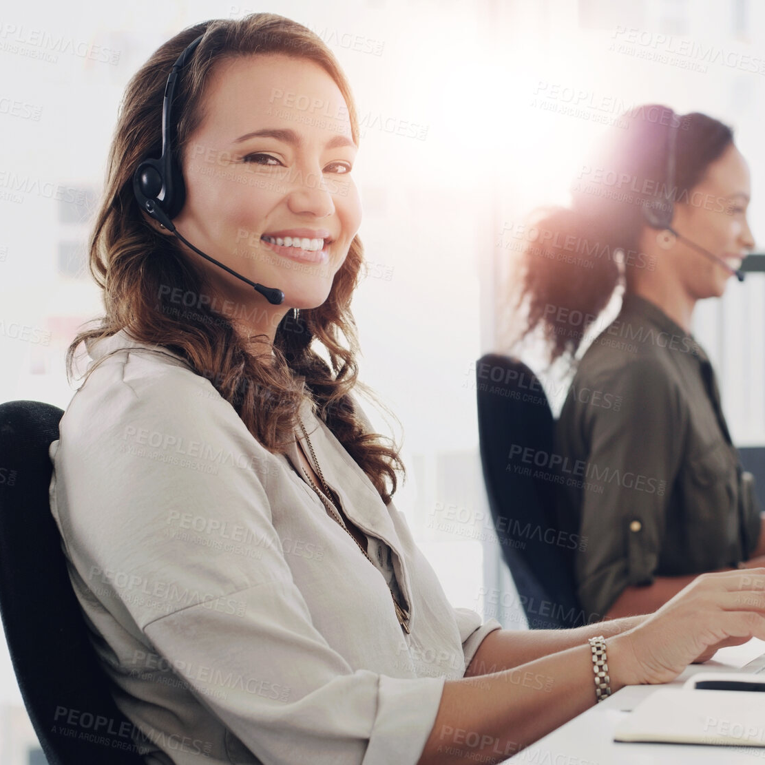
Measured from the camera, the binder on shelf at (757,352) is 7.2 feet away.
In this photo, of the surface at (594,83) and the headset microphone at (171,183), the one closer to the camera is the headset microphone at (171,183).
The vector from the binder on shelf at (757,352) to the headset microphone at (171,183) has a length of 4.2 feet.
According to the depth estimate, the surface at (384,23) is 6.6 feet from the camera.
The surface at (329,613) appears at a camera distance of 3.4 feet.
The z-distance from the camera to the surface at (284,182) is 3.8 feet.
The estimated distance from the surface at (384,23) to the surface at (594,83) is 1.5 feet.
